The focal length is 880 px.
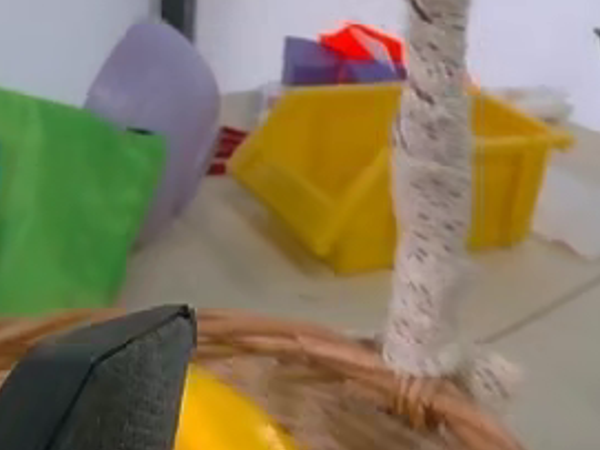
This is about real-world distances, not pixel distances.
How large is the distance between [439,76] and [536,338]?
290mm

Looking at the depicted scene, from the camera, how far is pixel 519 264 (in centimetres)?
54.2

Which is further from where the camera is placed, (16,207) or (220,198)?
(220,198)

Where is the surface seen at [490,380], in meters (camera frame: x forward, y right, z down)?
(0.227, 0.051, 0.041)

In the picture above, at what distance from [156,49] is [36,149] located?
95mm

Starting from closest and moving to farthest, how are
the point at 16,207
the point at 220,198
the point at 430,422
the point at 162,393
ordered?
1. the point at 162,393
2. the point at 430,422
3. the point at 16,207
4. the point at 220,198

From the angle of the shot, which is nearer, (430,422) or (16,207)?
(430,422)

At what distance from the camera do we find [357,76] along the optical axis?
669 millimetres

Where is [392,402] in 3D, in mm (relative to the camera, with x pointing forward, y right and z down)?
(230, 25, 47)

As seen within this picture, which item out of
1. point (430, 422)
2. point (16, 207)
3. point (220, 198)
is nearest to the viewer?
point (430, 422)

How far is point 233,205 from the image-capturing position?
580mm

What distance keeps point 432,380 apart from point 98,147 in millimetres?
256

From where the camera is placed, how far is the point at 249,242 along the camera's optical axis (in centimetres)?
53.3

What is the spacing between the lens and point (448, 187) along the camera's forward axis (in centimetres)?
21.2

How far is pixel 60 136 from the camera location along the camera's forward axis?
43.1 cm

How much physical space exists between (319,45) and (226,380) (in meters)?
0.525

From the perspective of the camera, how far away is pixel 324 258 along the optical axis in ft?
1.682

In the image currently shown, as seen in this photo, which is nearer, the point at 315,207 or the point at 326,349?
the point at 326,349

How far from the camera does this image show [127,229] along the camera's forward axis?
0.416 m

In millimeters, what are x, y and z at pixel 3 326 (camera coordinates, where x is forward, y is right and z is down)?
(254, -82, 29)

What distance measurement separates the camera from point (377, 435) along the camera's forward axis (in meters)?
0.239

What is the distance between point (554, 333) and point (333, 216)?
0.450 feet

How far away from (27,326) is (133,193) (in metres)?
0.174
